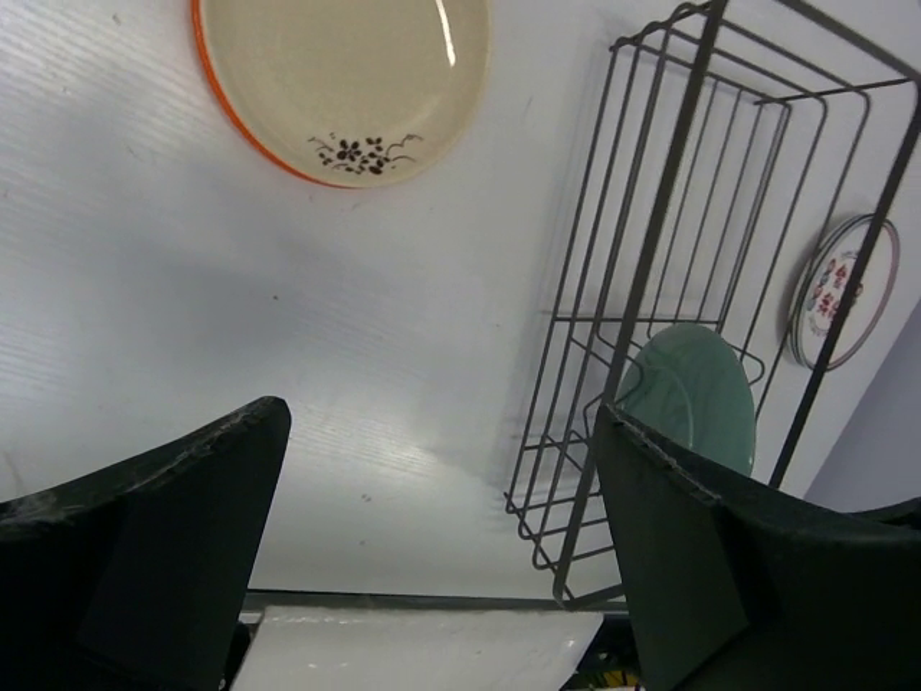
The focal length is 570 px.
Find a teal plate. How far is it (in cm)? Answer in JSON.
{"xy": [685, 389], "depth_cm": 34.9}
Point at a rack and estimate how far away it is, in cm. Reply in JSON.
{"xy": [724, 128], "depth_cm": 46.5}
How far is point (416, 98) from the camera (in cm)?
33.0
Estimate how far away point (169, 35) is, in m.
0.26
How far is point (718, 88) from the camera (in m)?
0.45
